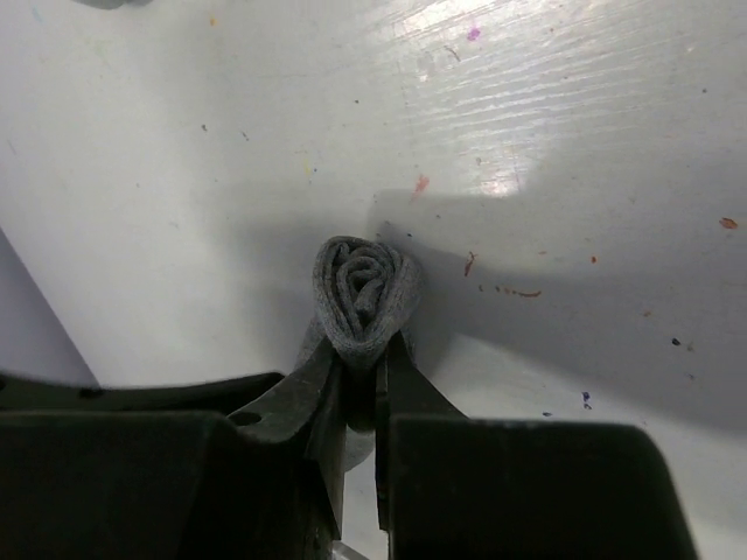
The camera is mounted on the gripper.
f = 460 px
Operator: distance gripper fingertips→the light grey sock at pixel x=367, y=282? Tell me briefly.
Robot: approx 0.8 inches
